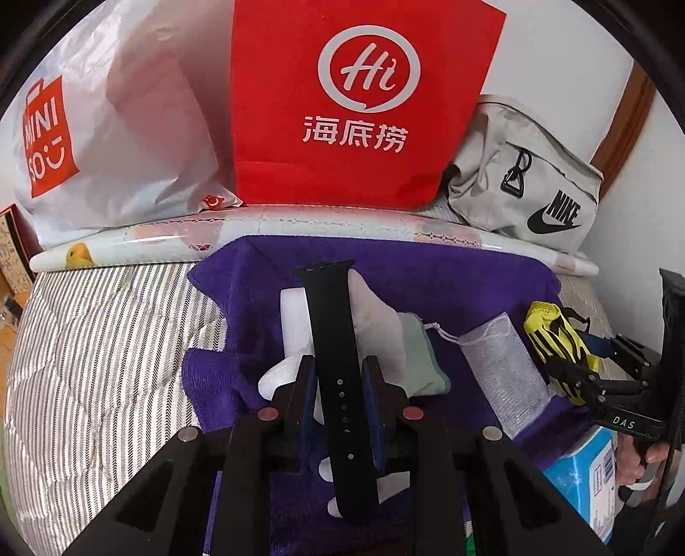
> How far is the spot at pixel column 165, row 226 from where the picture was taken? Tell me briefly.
The depth is 17.9 cm.
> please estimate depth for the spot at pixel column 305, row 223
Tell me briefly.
20.3 cm from the camera.
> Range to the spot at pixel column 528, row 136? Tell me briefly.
Looks like 21.1 cm.
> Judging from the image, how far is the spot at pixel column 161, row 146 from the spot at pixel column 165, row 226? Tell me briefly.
It comes to 6.9 cm.
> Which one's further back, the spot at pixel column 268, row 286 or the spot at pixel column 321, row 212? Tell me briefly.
It would be the spot at pixel column 321, row 212.
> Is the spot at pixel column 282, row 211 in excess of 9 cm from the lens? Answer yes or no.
Yes.
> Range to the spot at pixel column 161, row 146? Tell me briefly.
Depth: 14.8 cm.
